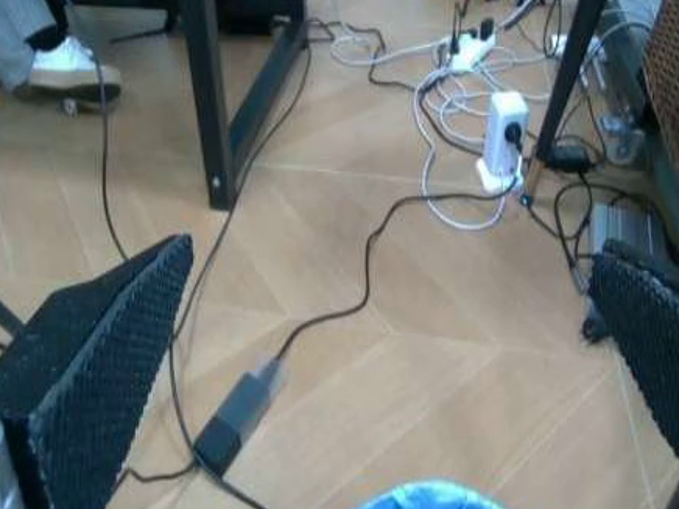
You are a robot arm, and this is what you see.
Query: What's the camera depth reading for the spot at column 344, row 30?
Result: It's 182.0 cm away.
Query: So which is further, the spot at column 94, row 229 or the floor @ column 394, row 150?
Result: Farther: the floor @ column 394, row 150
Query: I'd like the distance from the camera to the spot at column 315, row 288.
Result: About 101.2 cm.
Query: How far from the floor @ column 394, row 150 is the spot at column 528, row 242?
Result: roughly 39.8 cm
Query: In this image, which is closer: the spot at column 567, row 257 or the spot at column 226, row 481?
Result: The spot at column 226, row 481, by the look of it.
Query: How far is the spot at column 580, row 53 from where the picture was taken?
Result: About 95.0 cm.
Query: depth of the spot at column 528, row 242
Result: Around 108.9 cm.
